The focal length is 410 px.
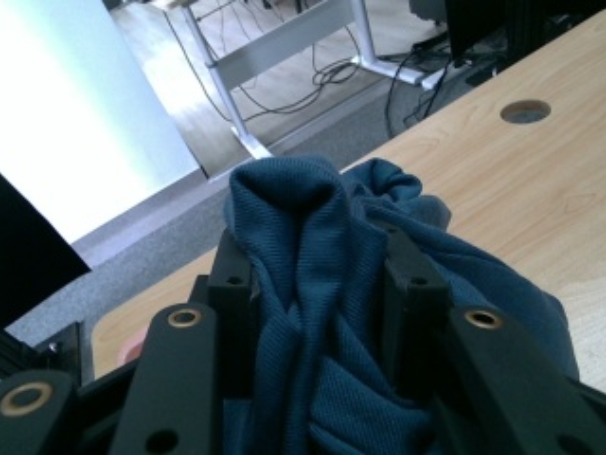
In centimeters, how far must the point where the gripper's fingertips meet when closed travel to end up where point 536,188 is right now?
35.9

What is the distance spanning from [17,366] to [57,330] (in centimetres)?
23.4

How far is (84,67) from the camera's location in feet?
4.58

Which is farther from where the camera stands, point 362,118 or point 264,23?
point 264,23

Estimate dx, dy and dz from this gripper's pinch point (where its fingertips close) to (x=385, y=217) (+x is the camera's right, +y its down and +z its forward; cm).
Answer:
(2.0, -0.9, 0.3)

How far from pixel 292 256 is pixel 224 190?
5.659ft

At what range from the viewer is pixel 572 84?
493 mm

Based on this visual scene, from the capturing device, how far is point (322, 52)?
243.2cm

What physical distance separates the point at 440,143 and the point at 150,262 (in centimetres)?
134.4

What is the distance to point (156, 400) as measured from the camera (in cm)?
5.3

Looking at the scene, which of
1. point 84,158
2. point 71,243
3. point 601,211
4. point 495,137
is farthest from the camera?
point 71,243

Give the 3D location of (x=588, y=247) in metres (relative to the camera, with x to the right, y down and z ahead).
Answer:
(0.224, 0.016, 0.338)

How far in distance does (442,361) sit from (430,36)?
234.6cm

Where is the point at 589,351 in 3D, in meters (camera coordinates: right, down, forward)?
(0.189, 0.082, 0.283)

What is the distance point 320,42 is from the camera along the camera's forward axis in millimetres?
2515

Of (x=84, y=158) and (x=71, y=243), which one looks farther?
(x=71, y=243)

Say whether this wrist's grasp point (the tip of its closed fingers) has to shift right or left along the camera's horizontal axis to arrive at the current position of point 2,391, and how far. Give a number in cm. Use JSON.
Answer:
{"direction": "left", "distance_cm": 4.5}

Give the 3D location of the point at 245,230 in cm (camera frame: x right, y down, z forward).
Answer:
(-1.3, 0.1, 9.0)

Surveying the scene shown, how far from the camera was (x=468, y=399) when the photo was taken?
0.213 feet

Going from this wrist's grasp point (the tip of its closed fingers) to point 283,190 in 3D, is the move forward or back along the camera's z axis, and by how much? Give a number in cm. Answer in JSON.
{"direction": "back", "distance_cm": 2.3}

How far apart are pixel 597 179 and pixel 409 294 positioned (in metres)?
0.40

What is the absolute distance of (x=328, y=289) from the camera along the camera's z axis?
85mm

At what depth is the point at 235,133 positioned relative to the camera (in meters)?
2.05

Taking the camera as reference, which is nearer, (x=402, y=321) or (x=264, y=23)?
(x=402, y=321)

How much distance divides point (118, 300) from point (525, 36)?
5.741ft

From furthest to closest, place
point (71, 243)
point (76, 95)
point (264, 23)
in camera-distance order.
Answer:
point (264, 23) > point (71, 243) > point (76, 95)

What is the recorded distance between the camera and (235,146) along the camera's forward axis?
1971 mm
